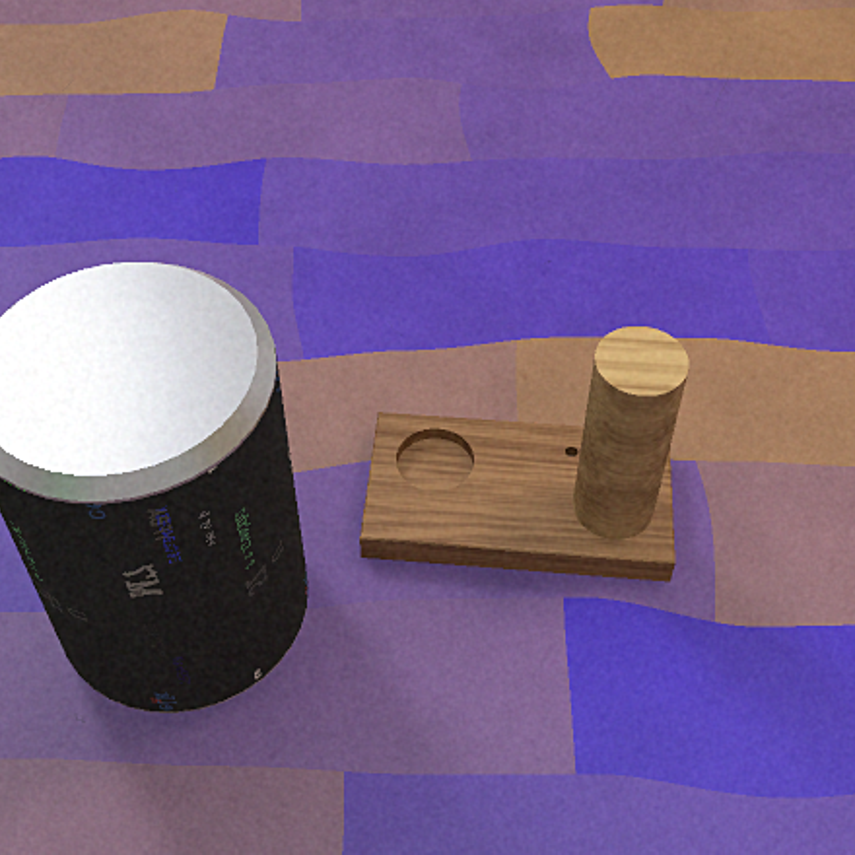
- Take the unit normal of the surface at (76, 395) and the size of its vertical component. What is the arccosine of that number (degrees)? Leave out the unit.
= 0
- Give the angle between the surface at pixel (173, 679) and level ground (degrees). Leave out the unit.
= 90
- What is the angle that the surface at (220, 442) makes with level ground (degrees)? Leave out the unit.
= 45
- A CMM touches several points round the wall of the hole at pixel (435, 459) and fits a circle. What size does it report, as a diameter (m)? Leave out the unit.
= 0.025
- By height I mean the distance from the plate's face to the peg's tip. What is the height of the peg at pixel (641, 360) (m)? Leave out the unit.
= 0.067
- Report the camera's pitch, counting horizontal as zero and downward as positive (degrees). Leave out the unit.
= 52
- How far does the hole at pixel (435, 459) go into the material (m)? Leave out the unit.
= 0.005
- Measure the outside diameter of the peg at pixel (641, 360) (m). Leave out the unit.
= 0.025
